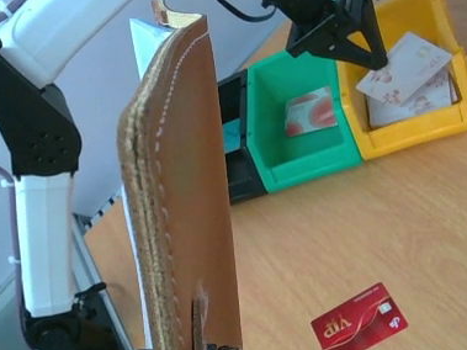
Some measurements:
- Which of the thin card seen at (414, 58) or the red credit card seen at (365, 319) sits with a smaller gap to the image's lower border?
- the red credit card
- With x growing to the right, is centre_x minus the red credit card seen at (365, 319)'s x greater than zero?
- no
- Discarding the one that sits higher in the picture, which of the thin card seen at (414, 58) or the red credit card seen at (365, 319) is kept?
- the red credit card
